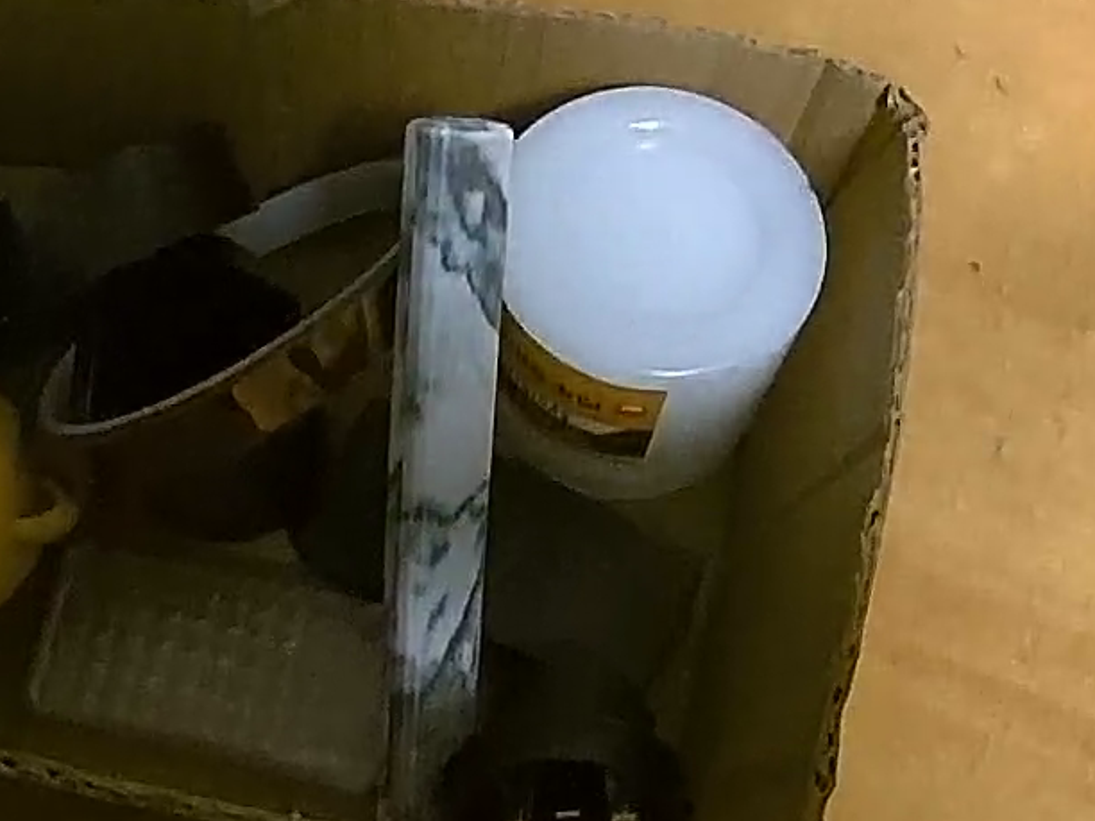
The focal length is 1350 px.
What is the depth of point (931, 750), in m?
0.253
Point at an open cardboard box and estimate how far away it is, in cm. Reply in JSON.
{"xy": [780, 589], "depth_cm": 21.2}
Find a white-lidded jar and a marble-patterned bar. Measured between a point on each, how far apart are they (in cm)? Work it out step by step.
White-lidded jar: pixel (650, 283), depth: about 20.3 cm
Marble-patterned bar: pixel (442, 428), depth: about 20.3 cm
Difference across the image: about 3.9 cm
Depth difference = 20.3 - 20.3 = 0.0 cm
Distance = sqrt(difference across the image^2 + depth difference^2) = sqrt(3.9^2 + 0.0^2) = 3.9 cm
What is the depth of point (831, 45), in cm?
29.3
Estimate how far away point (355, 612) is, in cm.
24.9
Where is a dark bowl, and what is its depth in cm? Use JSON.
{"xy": [210, 371], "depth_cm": 21.4}
